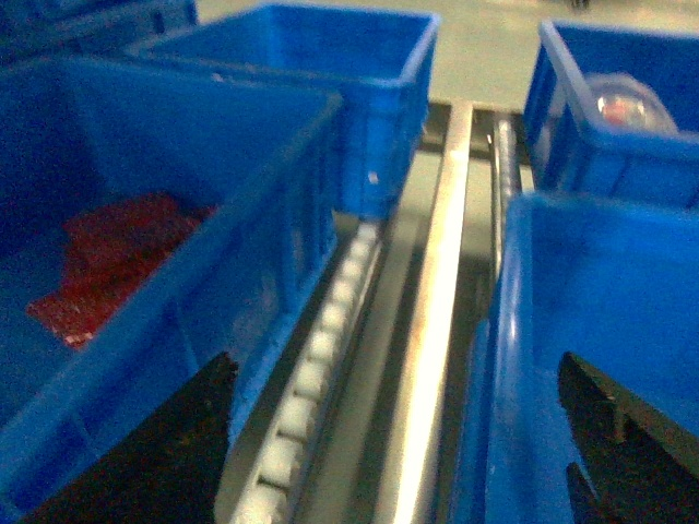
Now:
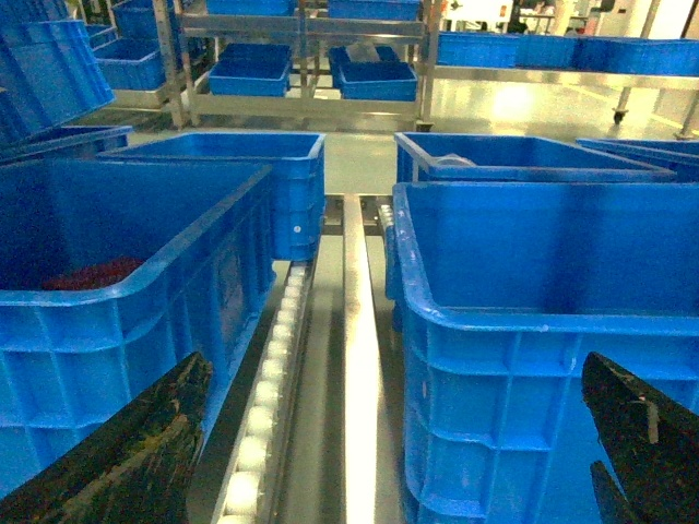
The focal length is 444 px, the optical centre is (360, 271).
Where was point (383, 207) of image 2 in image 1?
[502, 128]
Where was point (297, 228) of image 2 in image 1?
[373, 178]
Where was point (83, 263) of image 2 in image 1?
[120, 190]
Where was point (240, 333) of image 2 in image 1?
[266, 354]
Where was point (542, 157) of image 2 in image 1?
out of view
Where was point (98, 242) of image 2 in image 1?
[134, 169]
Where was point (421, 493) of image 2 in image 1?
out of view
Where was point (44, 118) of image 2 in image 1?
out of view
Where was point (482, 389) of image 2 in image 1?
out of view
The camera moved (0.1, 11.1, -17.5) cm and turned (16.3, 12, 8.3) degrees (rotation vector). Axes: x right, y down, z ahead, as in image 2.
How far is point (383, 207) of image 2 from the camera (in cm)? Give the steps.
In image 1: (502, 128)
Lens distortion: small
Corrected for the turn = (502, 128) rotated by (-16.3, -12, -8.3) degrees = (389, 251)
Disparity in y = 251 − 207 = 44 px
Pixels from centre = 251 − 271 = -20 px
Depth = (focal length × move down − pixels from centre × move ahead) ÷ disparity = (444 × 11.1 − (-20) × (-17.5)) ÷ 44 = (4928.4 − 350) ÷ 44 = 4578.4 ÷ 44 = 104.1 cm
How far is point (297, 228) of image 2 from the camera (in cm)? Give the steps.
In image 1: (373, 178)
Lens distortion: small
Corrected for the turn = (373, 178) rotated by (-16.3, -12, -8.3) degrees = (275, 311)
Disparity in y = 311 − 228 = 83 px
Pixels from centre = 311 − 271 = 40 px
Depth = (focal length × move down − pixels from centre × move ahead) ÷ disparity = (444 × 11.1 − 40 × (-17.5)) ÷ 83 = (4928.4 − (-700)) ÷ 83 = 5628.4 ÷ 83 = 67.8 cm
